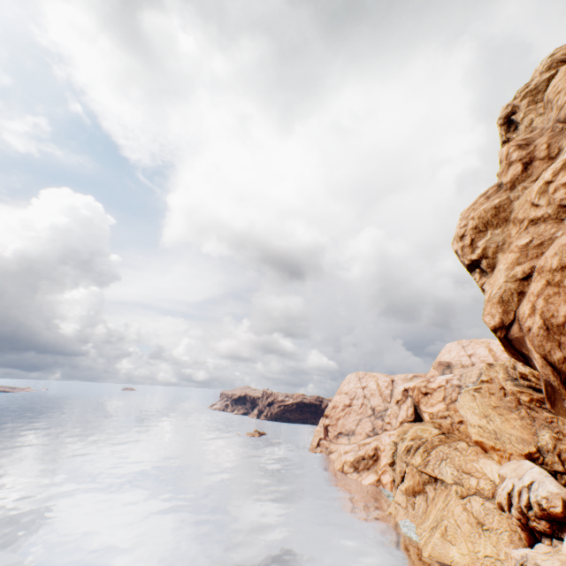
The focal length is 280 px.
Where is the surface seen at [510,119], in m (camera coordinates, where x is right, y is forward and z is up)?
(13.49, 16.77, 9.67)

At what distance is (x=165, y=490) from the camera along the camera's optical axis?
189 ft

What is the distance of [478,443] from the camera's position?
5122cm

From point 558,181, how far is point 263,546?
53332 millimetres

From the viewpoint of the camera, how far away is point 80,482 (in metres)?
58.8

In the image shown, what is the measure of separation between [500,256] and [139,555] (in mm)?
52506

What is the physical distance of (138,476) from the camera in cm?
6419

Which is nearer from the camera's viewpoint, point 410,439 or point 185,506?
point 185,506

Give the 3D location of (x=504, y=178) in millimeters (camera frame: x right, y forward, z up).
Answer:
(8201, 10477, 3880)

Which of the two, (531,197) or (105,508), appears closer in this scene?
(531,197)

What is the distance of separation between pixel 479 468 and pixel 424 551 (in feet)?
55.5

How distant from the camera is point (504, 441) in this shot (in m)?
46.3

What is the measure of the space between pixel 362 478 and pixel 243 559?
44.0 metres

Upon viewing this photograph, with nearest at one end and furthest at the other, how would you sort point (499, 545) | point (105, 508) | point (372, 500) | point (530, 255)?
point (530, 255) < point (499, 545) < point (105, 508) < point (372, 500)

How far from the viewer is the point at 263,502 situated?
54875mm

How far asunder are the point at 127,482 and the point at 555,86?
8275 cm

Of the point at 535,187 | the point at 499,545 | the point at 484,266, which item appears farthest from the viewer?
the point at 499,545

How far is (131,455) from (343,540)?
62.9 meters

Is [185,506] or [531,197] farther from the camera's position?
[185,506]

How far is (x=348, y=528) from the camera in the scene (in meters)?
47.4

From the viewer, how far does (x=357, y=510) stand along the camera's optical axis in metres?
54.2

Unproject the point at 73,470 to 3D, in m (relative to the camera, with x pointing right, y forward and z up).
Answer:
(-48.32, 65.38, -43.21)

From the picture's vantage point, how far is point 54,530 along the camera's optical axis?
4134cm
